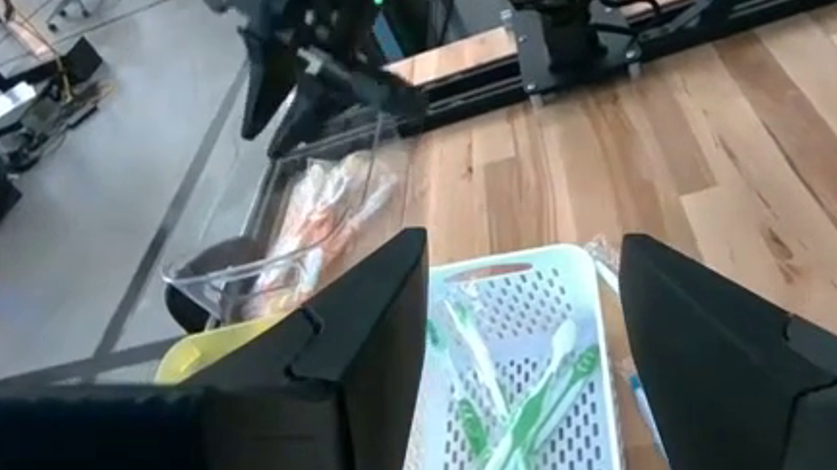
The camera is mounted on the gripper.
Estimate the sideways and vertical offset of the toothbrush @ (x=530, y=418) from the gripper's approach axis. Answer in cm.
Go 2.3cm to the right and 20.6cm down.

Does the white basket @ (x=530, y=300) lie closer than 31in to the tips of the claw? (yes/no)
yes

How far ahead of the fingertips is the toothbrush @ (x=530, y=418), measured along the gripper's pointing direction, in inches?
The toothbrush @ (x=530, y=418) is 7.5in ahead.

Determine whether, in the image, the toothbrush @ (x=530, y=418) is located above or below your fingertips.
The toothbrush @ (x=530, y=418) appears below the fingertips in the image.

